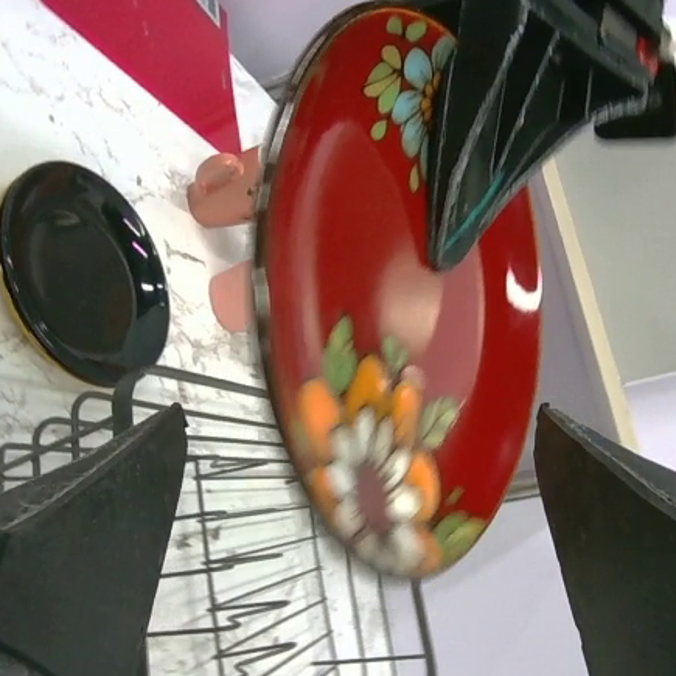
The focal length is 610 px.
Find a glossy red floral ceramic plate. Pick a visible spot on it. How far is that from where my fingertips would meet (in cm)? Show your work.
Where the fingertips would meet: pixel (359, 422), depth ~ 14.9 cm
Glossy red floral ceramic plate: pixel (398, 365), depth ~ 17.9 cm
Forward = object depth - fingertip depth = 17.9 - 14.9 = 3.0 cm
Right of the fingertips ~ 1.1 cm
Down from the fingertips ~ -1.2 cm
Distance = sqrt(forward**2 + right**2 + down**2) = sqrt(3.0**2 + 1.1**2 + (-1.2)**2) = 3.4 cm
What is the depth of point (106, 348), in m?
0.402
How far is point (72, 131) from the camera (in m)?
0.448
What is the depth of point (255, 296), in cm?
12.0
